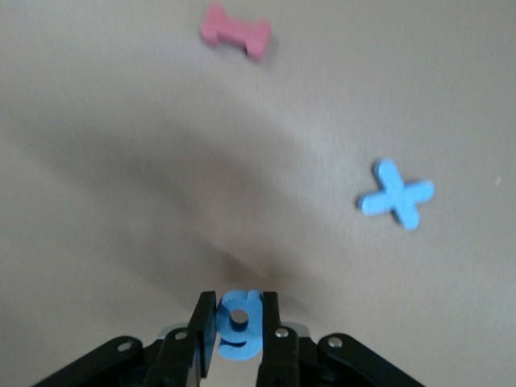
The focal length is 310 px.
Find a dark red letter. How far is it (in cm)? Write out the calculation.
Location: (236, 33)
Endpoints: (203, 21), (269, 43)
Size in the image = sqrt((269 - 203)**2 + (43 - 21)**2) = 70 px
Real size ~ 3.2 cm
Depth = focal length * real size / size in the image = 310 * 3.2 / 70 = 14.2 cm
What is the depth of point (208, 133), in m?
0.157
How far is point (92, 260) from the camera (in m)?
0.163
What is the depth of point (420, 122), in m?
0.157
